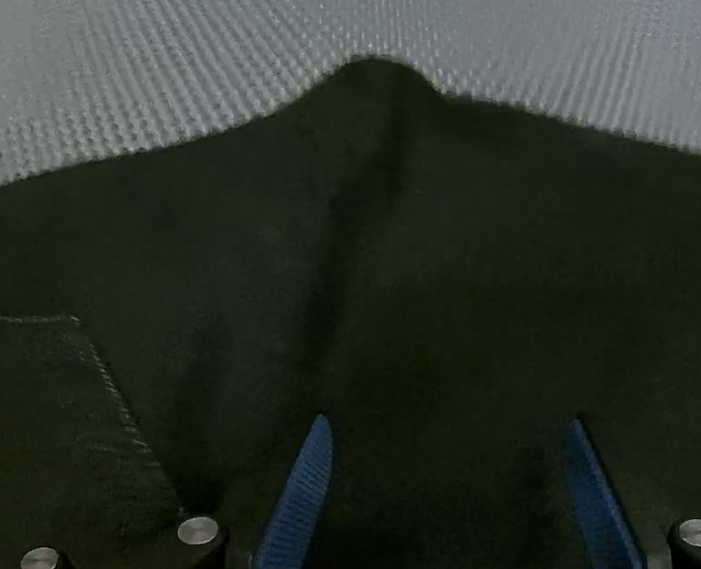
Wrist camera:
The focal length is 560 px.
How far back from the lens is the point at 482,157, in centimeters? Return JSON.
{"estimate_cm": 16.5}
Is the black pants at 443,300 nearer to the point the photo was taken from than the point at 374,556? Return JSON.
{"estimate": false}
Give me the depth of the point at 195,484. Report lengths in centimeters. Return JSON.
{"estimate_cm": 12.2}
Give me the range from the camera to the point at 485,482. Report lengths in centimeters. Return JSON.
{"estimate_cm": 12.4}
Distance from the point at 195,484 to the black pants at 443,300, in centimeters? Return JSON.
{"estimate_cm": 7.9}
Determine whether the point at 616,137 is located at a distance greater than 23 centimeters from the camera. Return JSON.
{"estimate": false}
